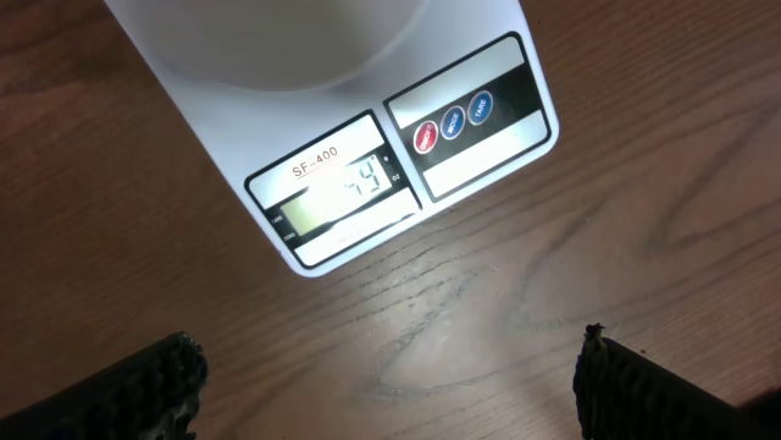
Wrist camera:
For alignment with the scale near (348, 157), what lateral step should the arm take? Give it in m. Left by 0.020 meters
Would the hand remain short of the display near (345, 190) following a 0.05 meters forward move along its axis? Reply YES or NO. YES
Tell me if the display near (345, 190) is further right than the fingers. Reply YES or NO. NO
To aim straight at the display near (345, 190), how far up or down in the gripper's own frame should the gripper travel? Give it in m. Up by 0.002 meters
In the camera on the hand, the scale is how much up or down from the gripper center line? Give it in m. Up by 0.018 meters
What distance along the pointing axis separates the jaws from the scale? Give it in m. About 0.106 meters
